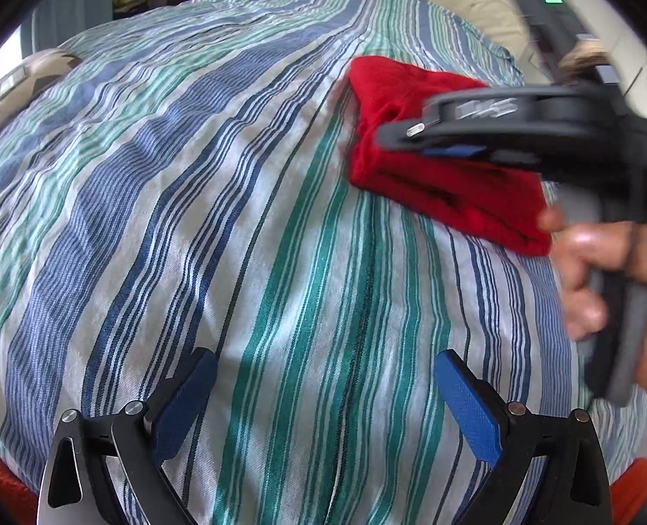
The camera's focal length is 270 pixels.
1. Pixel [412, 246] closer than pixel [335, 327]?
Nope.
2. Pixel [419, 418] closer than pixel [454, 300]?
Yep.
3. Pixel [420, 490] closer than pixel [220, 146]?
Yep.
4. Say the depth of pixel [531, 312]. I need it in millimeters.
142
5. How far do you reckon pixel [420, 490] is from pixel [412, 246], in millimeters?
129
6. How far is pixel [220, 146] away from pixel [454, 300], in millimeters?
168
